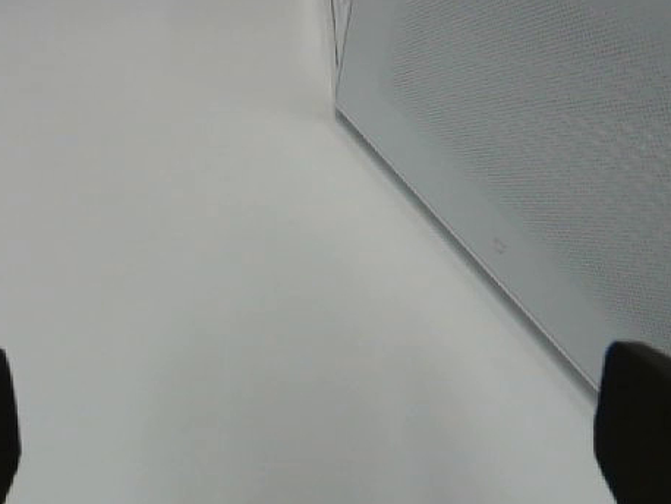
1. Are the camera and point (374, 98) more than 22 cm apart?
Yes
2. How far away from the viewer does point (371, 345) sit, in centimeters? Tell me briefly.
41.5 cm from the camera.
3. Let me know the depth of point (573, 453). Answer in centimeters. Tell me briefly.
Estimated at 39.0 cm.
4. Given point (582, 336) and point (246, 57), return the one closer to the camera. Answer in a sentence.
That's point (582, 336).
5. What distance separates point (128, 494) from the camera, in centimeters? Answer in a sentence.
The camera is 34.5 cm from point (128, 494).
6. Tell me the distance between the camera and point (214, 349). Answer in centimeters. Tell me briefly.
Approximately 39.9 cm.
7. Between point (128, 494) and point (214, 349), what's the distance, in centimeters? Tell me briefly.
Roughly 8.6 cm in a straight line.
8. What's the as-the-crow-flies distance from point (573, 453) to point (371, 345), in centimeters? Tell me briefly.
Straight line: 11.8 cm.
